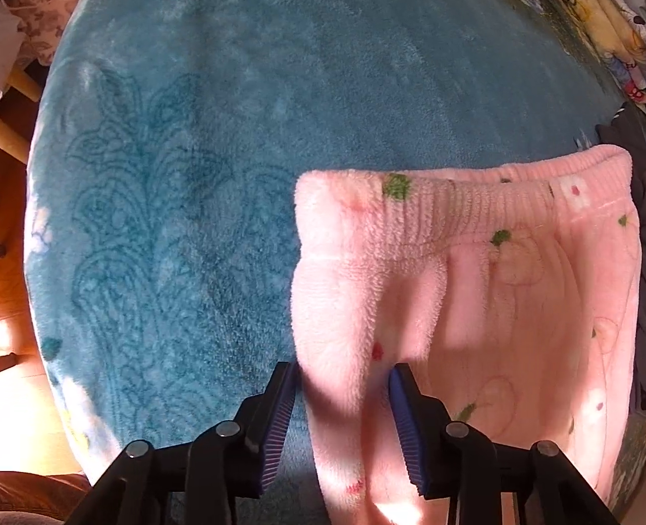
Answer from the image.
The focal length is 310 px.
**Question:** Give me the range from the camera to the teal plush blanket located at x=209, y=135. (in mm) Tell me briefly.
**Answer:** The range from the camera to the teal plush blanket located at x=209, y=135 is 123 mm.

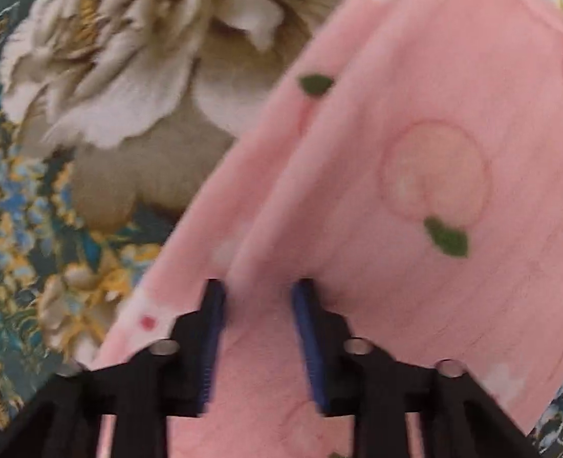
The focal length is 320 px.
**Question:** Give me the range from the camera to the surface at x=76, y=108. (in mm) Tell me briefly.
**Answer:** The range from the camera to the surface at x=76, y=108 is 140 mm.

